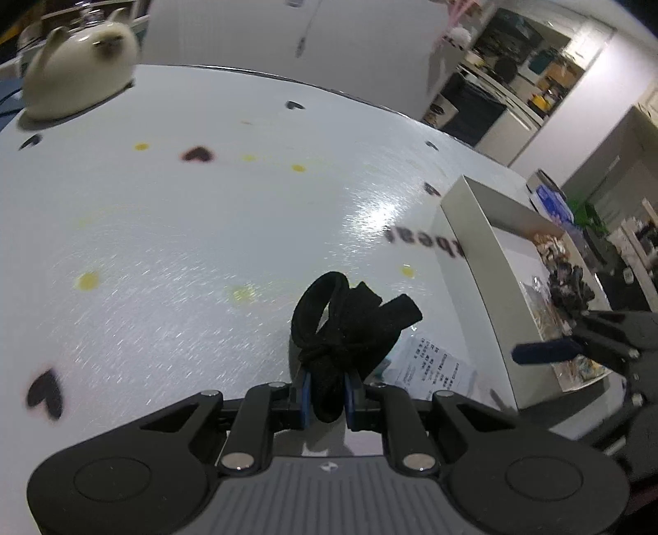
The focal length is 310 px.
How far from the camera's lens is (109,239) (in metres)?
0.18

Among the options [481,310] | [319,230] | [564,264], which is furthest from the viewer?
[564,264]

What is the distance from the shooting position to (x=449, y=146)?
1.721 feet

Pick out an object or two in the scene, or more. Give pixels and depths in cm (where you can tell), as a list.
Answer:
- cream plush seal [78,70]
- white table [165,226]: 20.1 cm
- knotted black fabric strap [350,321]: 14.5 cm
- white open box [494,264]: 28.0 cm

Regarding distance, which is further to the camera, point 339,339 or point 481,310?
point 481,310

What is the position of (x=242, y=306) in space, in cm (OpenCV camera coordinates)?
(-5.5, 0.4, 19.4)

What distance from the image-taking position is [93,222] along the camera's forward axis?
17.7 cm

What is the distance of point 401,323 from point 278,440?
9.4cm

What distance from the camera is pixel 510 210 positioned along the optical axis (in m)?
0.39

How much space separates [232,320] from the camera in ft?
0.61

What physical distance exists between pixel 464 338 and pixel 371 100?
1.13 metres

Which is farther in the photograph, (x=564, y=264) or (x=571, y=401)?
(x=564, y=264)

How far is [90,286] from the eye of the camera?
6.16 inches

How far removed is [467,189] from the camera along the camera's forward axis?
314 mm

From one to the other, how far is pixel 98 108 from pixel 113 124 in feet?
0.20

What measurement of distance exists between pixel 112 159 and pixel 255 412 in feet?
0.91

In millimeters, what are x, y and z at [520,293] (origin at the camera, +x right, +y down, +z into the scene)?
(179, -7, 244)

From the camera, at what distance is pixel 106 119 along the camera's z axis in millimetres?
234
